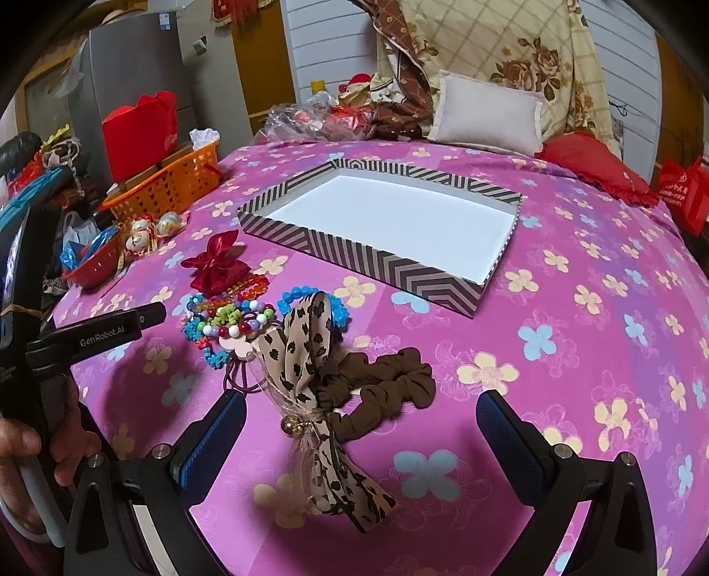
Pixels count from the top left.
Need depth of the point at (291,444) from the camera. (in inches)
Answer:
6.2
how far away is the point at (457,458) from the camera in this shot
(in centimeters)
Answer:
14.1
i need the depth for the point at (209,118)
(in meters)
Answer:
1.214
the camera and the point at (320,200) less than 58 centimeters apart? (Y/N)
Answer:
Y.
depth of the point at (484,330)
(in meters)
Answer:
0.204
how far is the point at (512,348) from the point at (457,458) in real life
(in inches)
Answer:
3.9
